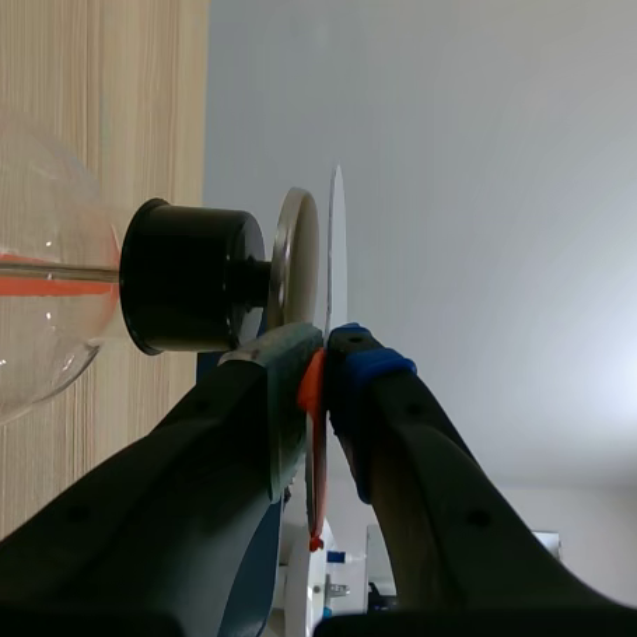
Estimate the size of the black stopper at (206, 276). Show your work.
True size ~ 3.5 cm
Opposite edges: (119, 276), (269, 276)
Size in pixels = 269 - 119 = 150 px
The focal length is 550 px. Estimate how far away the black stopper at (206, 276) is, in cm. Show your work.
Depth = focal length * true size / size in pixels = 550 * 3.5 / 150 = 12.8 cm
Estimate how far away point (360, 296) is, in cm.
144.1
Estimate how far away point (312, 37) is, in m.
0.862
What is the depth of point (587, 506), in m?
2.681
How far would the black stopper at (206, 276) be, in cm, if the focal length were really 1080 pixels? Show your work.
Depth = focal length * true size / size in pixels = 1080 * 3.5 / 150 = 25.2 cm
